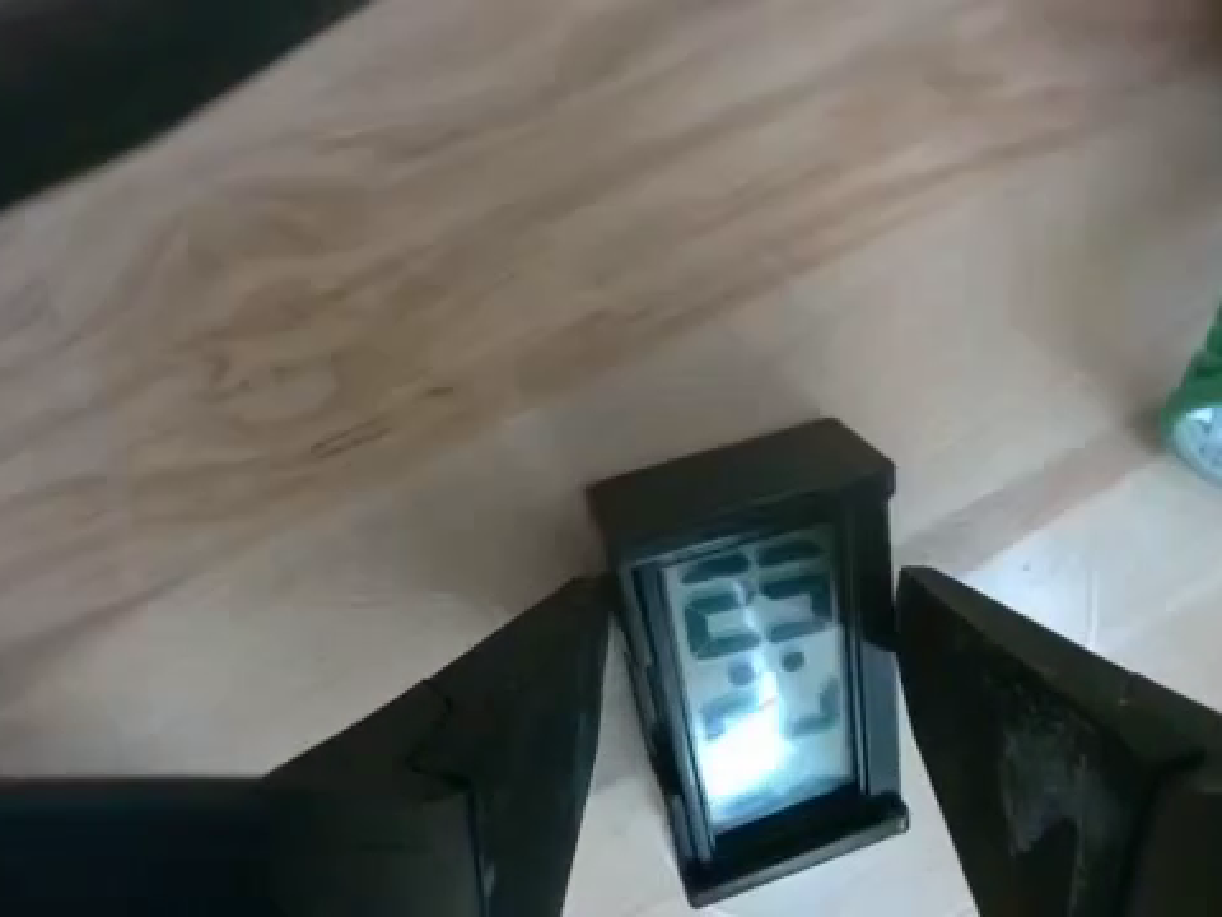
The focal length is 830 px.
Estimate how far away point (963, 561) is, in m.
0.127
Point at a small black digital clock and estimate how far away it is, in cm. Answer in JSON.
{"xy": [747, 543], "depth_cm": 9.5}
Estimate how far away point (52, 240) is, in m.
0.077
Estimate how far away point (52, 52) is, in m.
0.072
